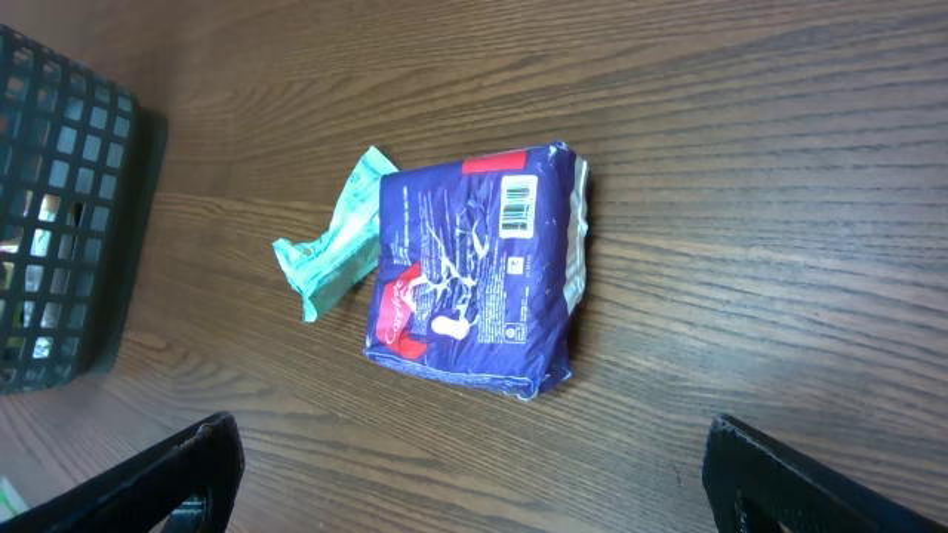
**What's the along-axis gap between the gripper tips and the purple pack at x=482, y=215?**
approx. 175 millimeters

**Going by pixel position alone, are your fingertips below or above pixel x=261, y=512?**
above

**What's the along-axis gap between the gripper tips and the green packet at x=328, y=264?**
approx. 248 millimeters

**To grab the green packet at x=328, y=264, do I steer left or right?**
left

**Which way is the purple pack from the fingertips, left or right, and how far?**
6 millimeters right

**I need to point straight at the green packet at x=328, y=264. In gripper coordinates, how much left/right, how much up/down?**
105 millimeters left; 75 millimeters down

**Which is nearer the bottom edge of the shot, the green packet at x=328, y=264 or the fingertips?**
the fingertips

